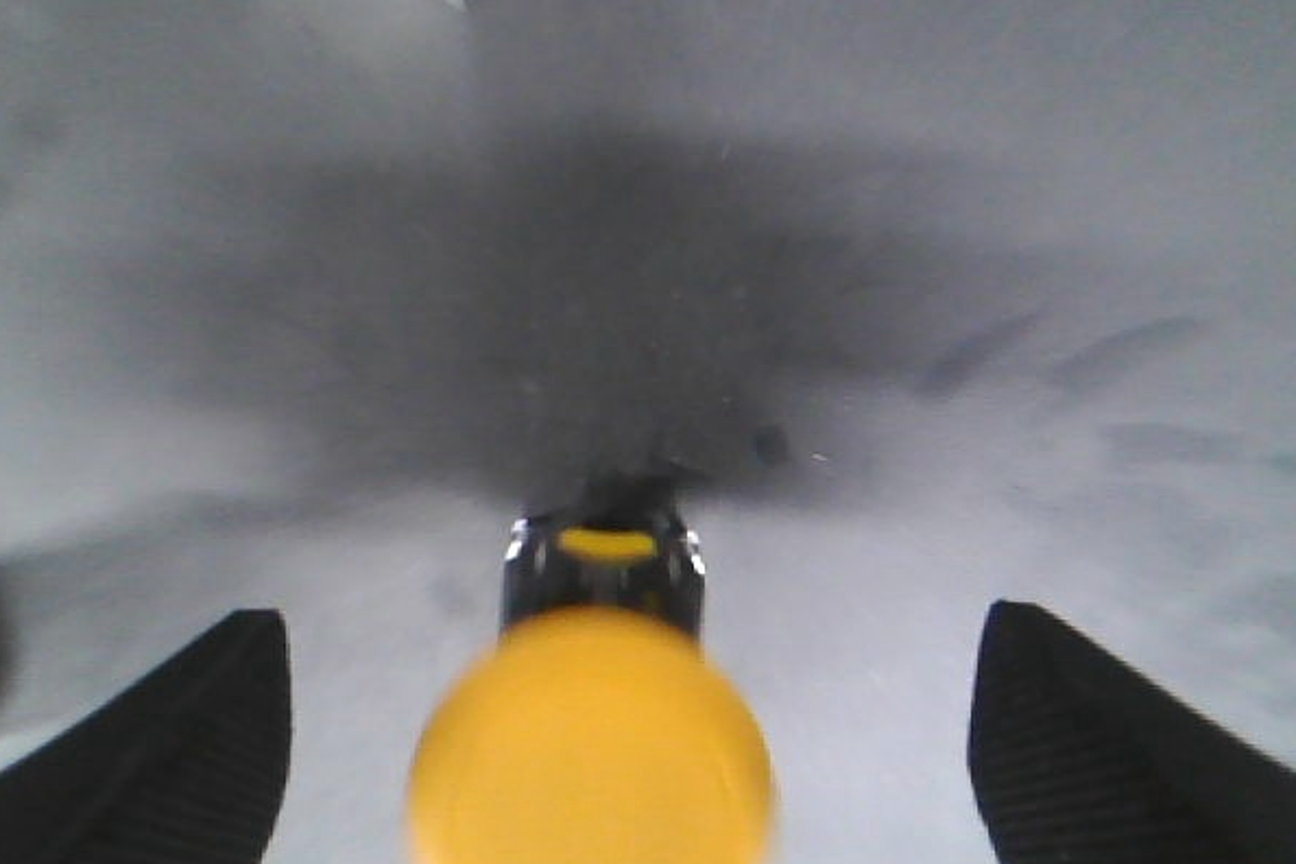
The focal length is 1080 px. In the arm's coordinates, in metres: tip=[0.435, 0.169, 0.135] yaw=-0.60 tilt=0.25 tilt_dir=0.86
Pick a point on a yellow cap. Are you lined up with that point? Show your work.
Yellow cap: at (594, 799)
Going straight down, the gripper lands at: (634, 687)
Error right in the image ≈ -0.004 m
Error up in the image ≈ -0.006 m
Image right, in the arm's axes = (cos(yaw), sin(yaw)) = (cos(-0.60), sin(-0.60)) = (0.825, -0.565)
Image up, in the arm's axes = (-sin(yaw), cos(yaw)) = (0.565, 0.825)
Move = error right · image right + error up · image up = -0.004 · (0.825, -0.565) + (-0.006) · (0.565, 0.825) = (-0.007, -0.003) m
New position = tip + move = (0.435, 0.169) + (-0.007, -0.003) = (0.428, 0.166) m
Length of the move = √((-0.007)² + (-0.003)²) = 0.008 m
Lined up (within 0.02 m)? 0.008 < 0.02, so yes
